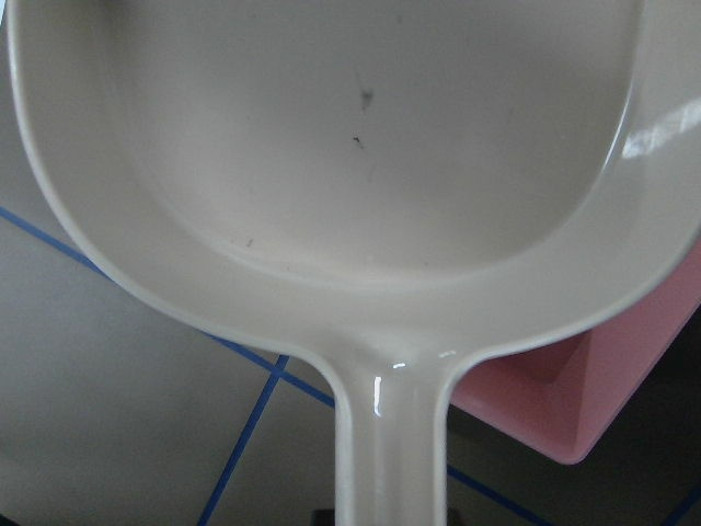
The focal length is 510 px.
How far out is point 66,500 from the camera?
2.096 ft

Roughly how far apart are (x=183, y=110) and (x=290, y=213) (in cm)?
5.4

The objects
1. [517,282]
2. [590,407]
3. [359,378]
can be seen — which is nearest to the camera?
[359,378]

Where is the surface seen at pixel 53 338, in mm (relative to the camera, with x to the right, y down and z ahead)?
(-342, 83, 583)

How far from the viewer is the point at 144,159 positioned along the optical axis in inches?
7.20

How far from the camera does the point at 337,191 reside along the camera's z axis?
186 millimetres

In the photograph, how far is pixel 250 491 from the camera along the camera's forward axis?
57.4cm

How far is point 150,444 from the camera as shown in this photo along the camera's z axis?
0.590 metres

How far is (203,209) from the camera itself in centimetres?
18.5

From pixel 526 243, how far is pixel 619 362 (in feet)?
0.818

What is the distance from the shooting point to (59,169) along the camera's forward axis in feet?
0.506

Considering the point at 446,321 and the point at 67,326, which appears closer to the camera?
the point at 446,321

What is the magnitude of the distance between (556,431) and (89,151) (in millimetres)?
368

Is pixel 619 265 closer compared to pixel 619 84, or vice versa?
pixel 619 265

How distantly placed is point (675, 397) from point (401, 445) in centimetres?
41.8

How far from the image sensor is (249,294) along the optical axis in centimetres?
16.6

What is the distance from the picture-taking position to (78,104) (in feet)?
0.560

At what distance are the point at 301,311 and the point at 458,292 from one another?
5.4 cm

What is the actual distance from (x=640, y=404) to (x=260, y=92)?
1.426 ft

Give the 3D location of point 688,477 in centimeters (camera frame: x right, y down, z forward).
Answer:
(30.4, 19.0, 45.6)

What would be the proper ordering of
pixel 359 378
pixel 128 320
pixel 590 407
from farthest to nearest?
1. pixel 128 320
2. pixel 590 407
3. pixel 359 378

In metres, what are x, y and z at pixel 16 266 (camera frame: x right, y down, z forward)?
(-0.375, 0.001, 0.570)

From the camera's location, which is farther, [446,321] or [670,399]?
[670,399]
